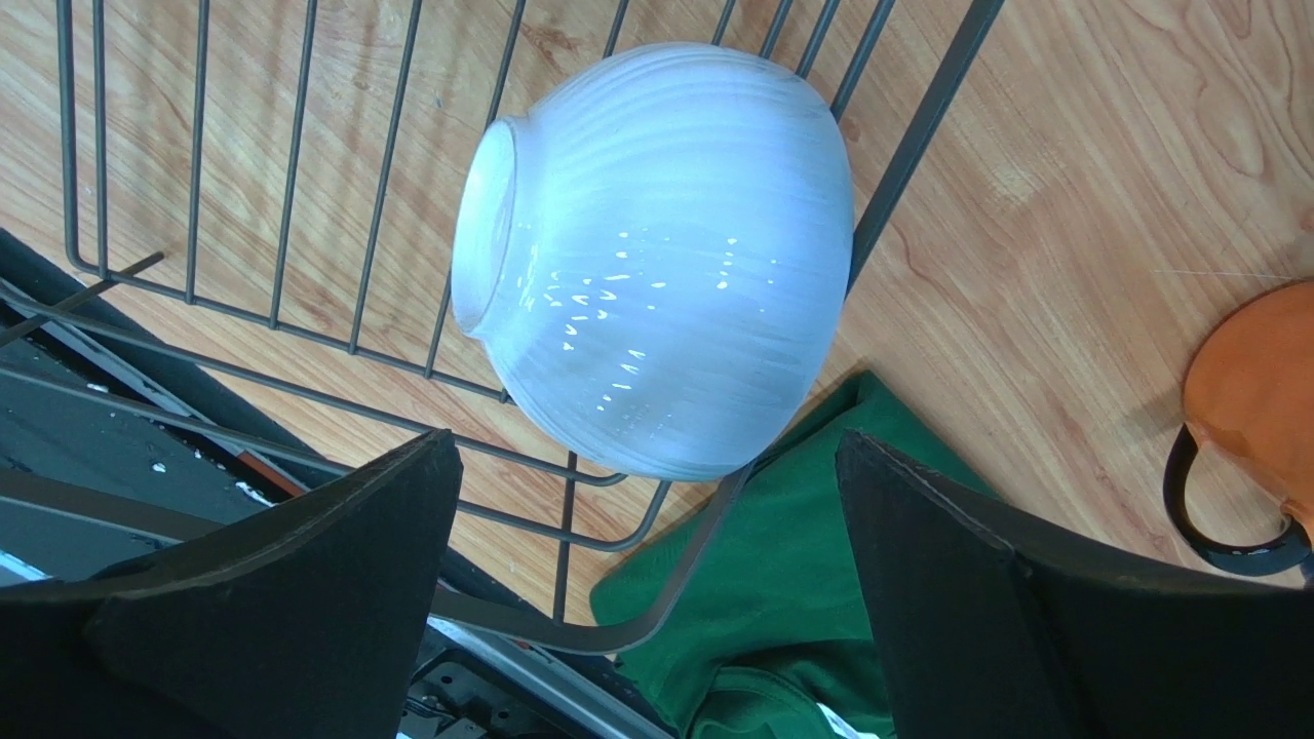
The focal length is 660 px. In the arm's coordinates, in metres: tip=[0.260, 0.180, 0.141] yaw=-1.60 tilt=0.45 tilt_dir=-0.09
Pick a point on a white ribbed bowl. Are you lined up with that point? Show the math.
White ribbed bowl: at (654, 222)
Going straight down, the gripper lands at: (645, 438)
Error right in the image ≈ 0.003 m
Error up in the image ≈ 0.048 m
Image right, in the arm's axes = (cos(yaw), sin(yaw)) = (cos(-1.60), sin(-1.60)) = (-0.029, -1.000)
Image up, in the arm's axes = (-sin(yaw), cos(yaw)) = (1.000, -0.029)
Move = error right * image right + error up * image up = 0.003 * (-0.029, -1.000) + 0.048 * (1.000, -0.029) = (0.048, -0.004) m
Target = tip + move = (0.260, 0.180) + (0.048, -0.004) = (0.308, 0.176) m
Distance to move = sqrt(0.048^2 + (-0.004)^2) = 0.048 m
Lined up (within 0.02 m)? 0.048 >= 0.02, so no
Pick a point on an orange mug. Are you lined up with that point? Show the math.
Orange mug: at (1247, 388)
Going straight down, the gripper lands at: (645, 438)
Error right in the image ≈ 0.233 m
Error up in the image ≈ -0.037 m, after correcting for the viewing angle (in raw pixels, the point is above the landing spot)
Image right, in the arm's axes = (cos(yaw), sin(yaw)) = (cos(-1.60), sin(-1.60)) = (-0.029, -1.000)
Image up, in the arm's axes = (-sin(yaw), cos(yaw)) = (1.000, -0.029)
Move = error right * image right + error up * image up = 0.233 * (-0.029, -1.000) + (-0.037) * (1.000, -0.029) = (-0.044, -0.232) m
Target = tip + move = (0.260, 0.180) + (-0.044, -0.232) = (0.216, -0.052) m
Distance to move = sqrt((-0.044)^2 + (-0.232)^2) = 0.236 m
Lined up (within 0.02 m)? 0.236 >= 0.02, so no
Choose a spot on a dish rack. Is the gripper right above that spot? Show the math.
Dish rack: at (590, 639)
Going straight down, the gripper lands at: (645, 438)
Error right in the image ≈ -0.017 m
Error up in the image ≈ -0.078 m
Image right, in the arm's axes = (cos(yaw), sin(yaw)) = (cos(-1.60), sin(-1.60)) = (-0.029, -1.000)
Image up, in the arm's axes = (-sin(yaw), cos(yaw)) = (1.000, -0.029)
Move = error right * image right + error up * image up = -0.017 * (-0.029, -1.000) + (-0.078) * (1.000, -0.029) = (-0.078, 0.019) m
Target = tip + move = (0.260, 0.180) + (-0.078, 0.019) = (0.182, 0.199) m
Distance to move = sqrt((-0.078)^2 + 0.019^2) = 0.080 m
Lined up (within 0.02 m)? 0.080 >= 0.02, so no
